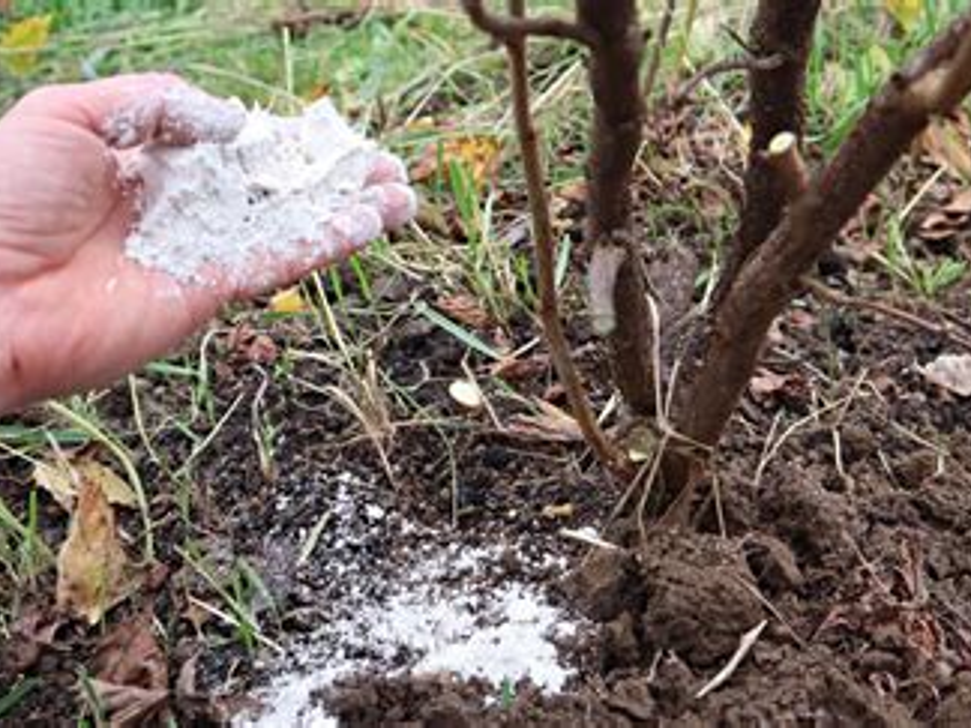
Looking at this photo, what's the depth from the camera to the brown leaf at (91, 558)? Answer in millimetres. about 1223 millimetres
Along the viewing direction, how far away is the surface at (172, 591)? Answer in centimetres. about 122.1 centimetres
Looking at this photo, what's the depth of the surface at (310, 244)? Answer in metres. about 1.214 metres
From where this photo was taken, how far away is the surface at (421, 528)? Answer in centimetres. about 124.9 centimetres
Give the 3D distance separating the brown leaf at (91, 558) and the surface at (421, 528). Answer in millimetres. about 185 millimetres
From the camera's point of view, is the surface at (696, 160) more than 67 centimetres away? yes
